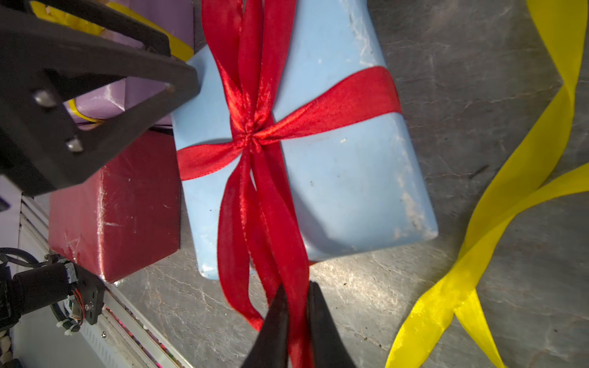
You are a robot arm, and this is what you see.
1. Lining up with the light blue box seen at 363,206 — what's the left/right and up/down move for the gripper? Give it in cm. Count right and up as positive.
[+2.6, +4.1]
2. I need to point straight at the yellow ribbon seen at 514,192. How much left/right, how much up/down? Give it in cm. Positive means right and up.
[+12.8, +2.7]
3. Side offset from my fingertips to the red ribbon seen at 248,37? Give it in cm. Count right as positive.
-2.2
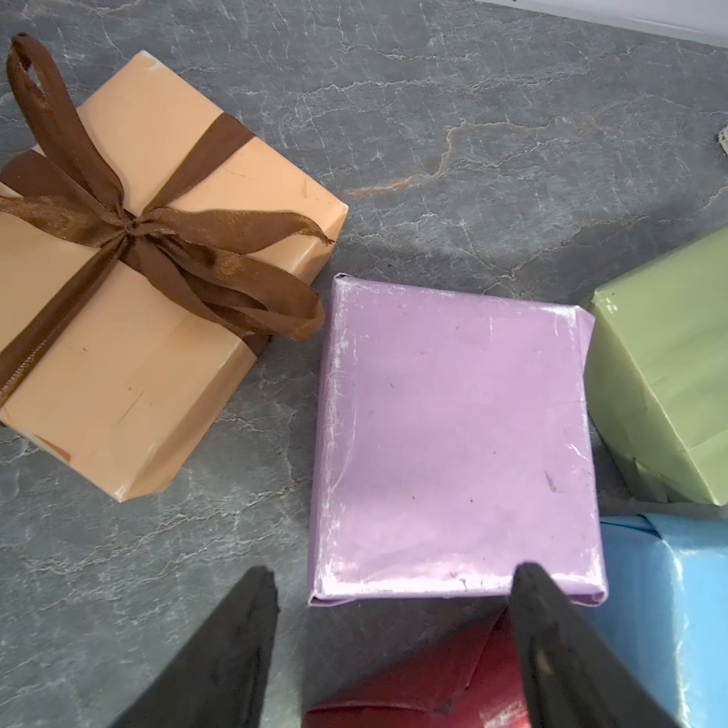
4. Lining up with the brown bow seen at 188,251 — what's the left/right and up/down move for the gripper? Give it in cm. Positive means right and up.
[-9.2, +4.4]
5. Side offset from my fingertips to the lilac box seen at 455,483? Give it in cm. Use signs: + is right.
+3.1
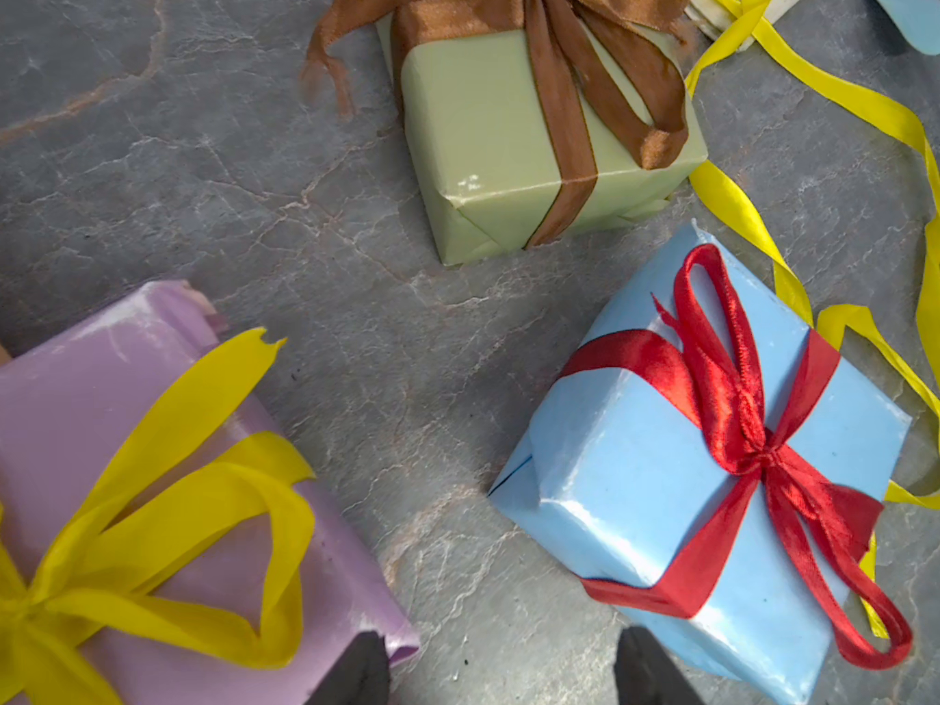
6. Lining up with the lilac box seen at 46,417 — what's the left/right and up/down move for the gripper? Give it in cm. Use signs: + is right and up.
[-12.6, +2.4]
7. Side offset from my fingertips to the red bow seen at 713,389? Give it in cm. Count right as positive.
+8.1
